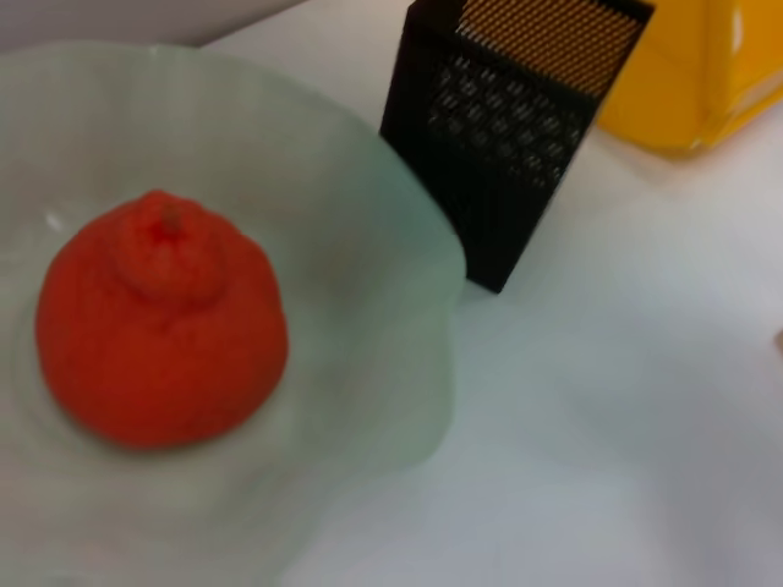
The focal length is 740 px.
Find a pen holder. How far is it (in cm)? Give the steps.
Pixel: (502, 82)
Endpoints: (398, 55), (575, 151)
Size in pixels = sqrt((575 - 398)**2 + (151 - 55)**2) = 201 px
Real size ~ 7.1 cm
Distance from the camera = focal length * real size / size in pixels = 740 * 7.1 / 201 = 26.1 cm
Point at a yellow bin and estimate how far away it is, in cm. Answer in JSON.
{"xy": [702, 72], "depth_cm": 34.2}
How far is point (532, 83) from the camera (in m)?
0.249
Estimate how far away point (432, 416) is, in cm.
23.9
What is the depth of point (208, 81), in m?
0.298
